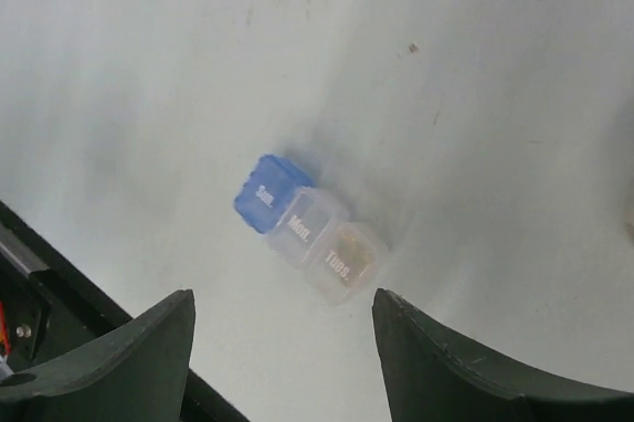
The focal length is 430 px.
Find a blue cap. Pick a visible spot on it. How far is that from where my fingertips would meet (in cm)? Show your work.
Where the fingertips would meet: at (283, 298), depth ≈ 14.9 cm
Blue cap: at (267, 191), depth ≈ 23.8 cm
Ahead = object depth − fingertip depth = 23.8 − 14.9 = 8.9 cm
Right of the fingertips ≈ -0.9 cm
Down from the fingertips ≈ -4.8 cm
Total distance = √(ahead² + right² + down²) = √(8.9² + (-0.9)² + (-4.8)²) = 10.2 cm
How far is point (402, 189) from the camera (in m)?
0.222
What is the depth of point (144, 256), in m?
0.330
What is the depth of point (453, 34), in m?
0.201
